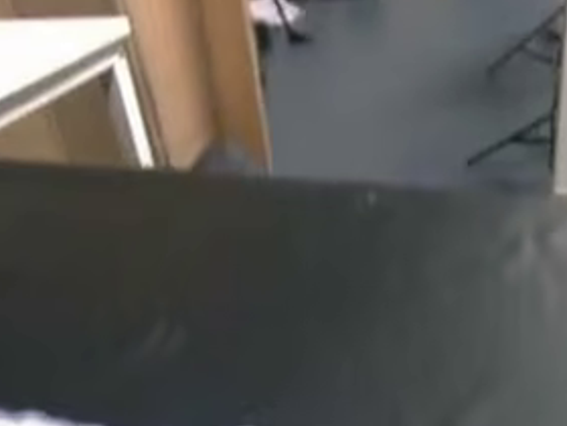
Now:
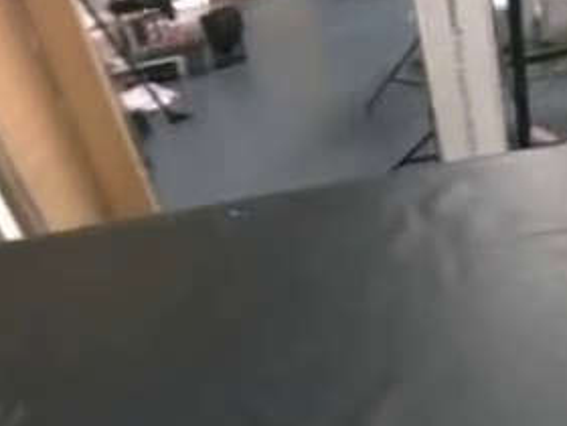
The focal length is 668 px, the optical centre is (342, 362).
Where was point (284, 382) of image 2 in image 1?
[397, 365]
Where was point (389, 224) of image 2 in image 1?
[506, 244]
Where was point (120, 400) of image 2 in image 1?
[261, 345]
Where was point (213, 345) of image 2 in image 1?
[341, 317]
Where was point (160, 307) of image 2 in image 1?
[299, 270]
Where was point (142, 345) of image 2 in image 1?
[282, 302]
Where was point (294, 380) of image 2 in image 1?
[405, 365]
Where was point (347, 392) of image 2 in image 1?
[447, 387]
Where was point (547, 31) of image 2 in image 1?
out of view
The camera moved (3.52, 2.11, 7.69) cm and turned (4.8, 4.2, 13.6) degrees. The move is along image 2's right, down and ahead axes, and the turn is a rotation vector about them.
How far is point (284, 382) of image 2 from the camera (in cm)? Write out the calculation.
Match in image 1: (397, 365)
Lens distortion: small
Corrected for the turn = (397, 365) rotated by (-4.8, -4.2, -13.6) degrees = (354, 413)
Shift in x = 354 - 284 = 70 px
Pixels from centre = 354 - 342 = 12 px
Depth = (focal length * move right - pixels from centre * move ahead) / shift = (668 * 3.52 - 12 * 7.69) / 70 = (2351.36 - 92.28) / 70 = 2259.08 / 70 = 32.3 cm
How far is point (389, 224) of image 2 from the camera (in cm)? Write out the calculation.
Match in image 1: (506, 244)
Lens distortion: small
Corrected for the turn = (506, 244) rotated by (-4.8, -4.2, -13.6) degrees = (429, 273)
Shift in y = 273 - 224 = 49 px
Pixels from centre = 273 - 362 = -89 px
Depth = (focal length * move down - pixels from centre * move ahead) / shift = (668 * 2.11 - (-89) * 7.69) / 49 = (1409.48 - (-684.41)) / 49 = 2093.89 / 49 = 42.7 cm
